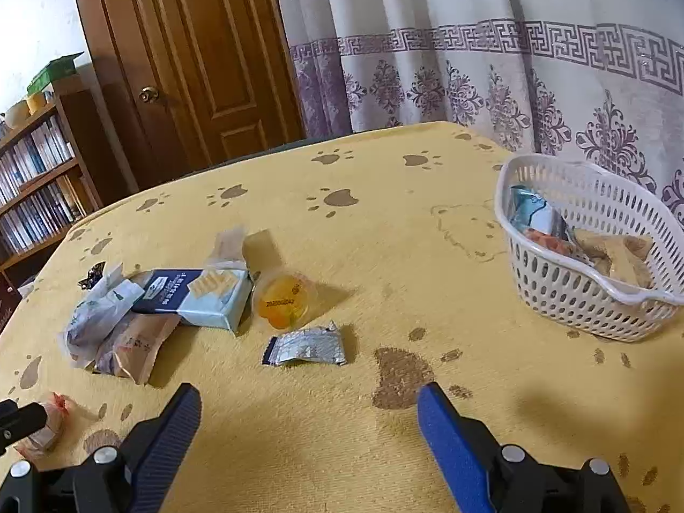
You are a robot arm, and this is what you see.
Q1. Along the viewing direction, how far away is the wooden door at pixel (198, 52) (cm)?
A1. 94.2 cm

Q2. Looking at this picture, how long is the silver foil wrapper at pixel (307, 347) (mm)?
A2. 50 mm

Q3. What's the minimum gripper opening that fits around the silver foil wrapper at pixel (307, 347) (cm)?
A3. 2.1 cm

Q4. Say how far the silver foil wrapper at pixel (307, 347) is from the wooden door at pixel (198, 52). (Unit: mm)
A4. 1294 mm

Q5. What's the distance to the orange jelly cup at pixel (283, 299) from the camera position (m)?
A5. 0.223 m

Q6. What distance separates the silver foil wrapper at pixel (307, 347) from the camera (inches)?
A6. 7.9 in

